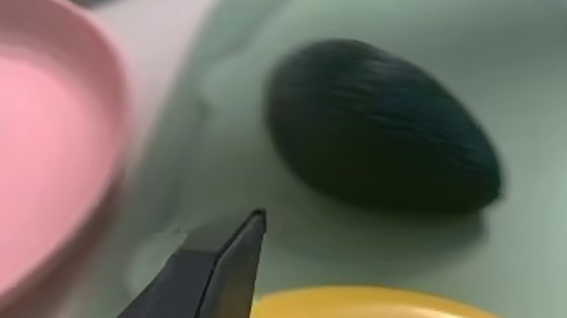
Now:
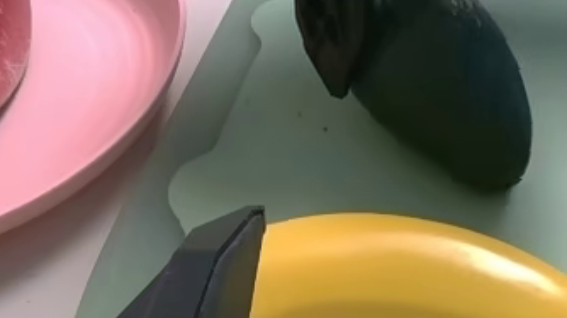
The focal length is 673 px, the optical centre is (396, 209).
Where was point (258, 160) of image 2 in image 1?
hidden
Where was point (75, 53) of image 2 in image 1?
[21, 135]
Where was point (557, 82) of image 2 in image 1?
[512, 120]
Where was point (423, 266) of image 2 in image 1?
out of view
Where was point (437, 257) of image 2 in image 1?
out of view
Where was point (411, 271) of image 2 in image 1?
out of view
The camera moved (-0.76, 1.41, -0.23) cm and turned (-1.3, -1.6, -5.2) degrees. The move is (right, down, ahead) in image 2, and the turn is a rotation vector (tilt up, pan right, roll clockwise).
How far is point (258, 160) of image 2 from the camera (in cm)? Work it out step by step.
In image 1: hidden, so can't triangulate
Depth ≈ 23.4 cm
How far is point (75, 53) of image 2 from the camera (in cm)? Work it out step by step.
In image 1: (21, 135)
Lens distortion: small
Corrected for the turn = (21, 135) rotated by (1.3, 1.6, 5.2) degrees = (53, 88)
Shift in y = 88 − 53 = 35 px
Pixels from centre = 88 − 209 = -121 px
Depth = (focal length × move down − pixels from centre × move ahead) / shift = (673 × 1.41 − (-121) × (-0.23)) / 35 = (948.93 − 27.83) / 35 = 921.1 / 35 = 26.3 cm
